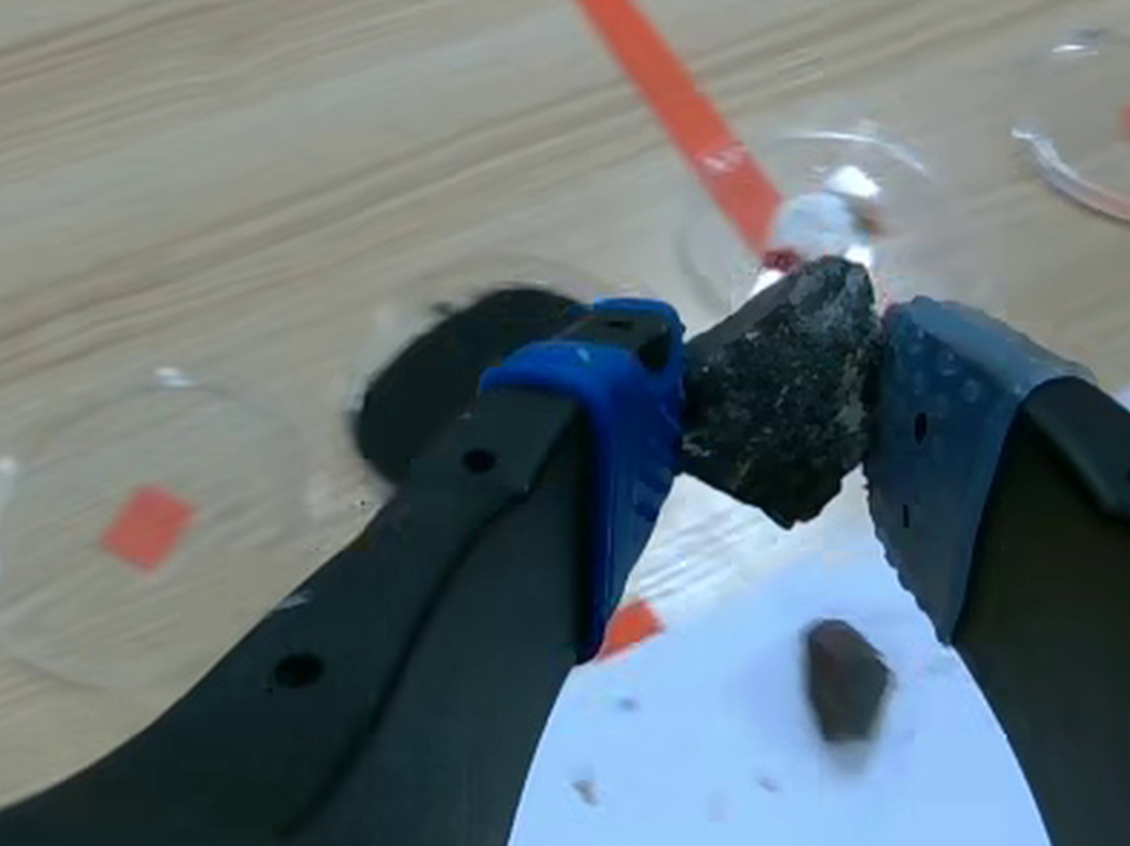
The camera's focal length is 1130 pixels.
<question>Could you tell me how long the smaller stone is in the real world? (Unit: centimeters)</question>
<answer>about 2.9 centimetres</answer>
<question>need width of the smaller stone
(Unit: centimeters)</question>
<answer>about 2.0 centimetres</answer>
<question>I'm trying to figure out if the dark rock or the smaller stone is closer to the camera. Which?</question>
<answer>the dark rock</answer>
